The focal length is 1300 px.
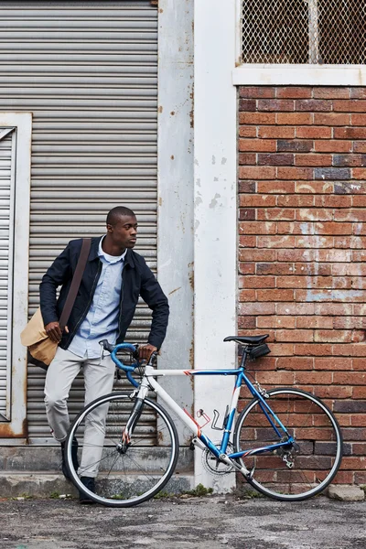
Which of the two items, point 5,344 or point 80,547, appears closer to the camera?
point 80,547

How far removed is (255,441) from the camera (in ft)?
31.8

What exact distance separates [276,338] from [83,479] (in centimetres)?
182

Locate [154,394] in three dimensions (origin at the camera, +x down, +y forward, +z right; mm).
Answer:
(925, 10010, -222)

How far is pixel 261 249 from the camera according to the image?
32.3 ft

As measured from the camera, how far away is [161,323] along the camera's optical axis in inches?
371

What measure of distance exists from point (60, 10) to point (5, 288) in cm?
226

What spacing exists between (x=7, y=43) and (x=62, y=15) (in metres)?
0.49

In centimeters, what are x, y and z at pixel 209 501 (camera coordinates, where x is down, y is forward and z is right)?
(163, 934, 19)

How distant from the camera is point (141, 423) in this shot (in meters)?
10.1

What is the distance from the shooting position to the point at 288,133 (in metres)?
9.91

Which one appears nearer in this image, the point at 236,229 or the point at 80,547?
the point at 80,547

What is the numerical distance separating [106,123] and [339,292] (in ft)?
7.43

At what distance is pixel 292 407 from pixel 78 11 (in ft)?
11.6

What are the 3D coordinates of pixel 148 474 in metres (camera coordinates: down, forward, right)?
(1.50, 9.78, -0.26)

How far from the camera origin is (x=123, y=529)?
8.08 metres

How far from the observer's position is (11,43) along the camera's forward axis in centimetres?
1032

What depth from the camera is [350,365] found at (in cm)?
980

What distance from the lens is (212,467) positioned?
9.43m

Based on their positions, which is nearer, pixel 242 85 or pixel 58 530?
pixel 58 530

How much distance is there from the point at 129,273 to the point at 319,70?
2165 millimetres
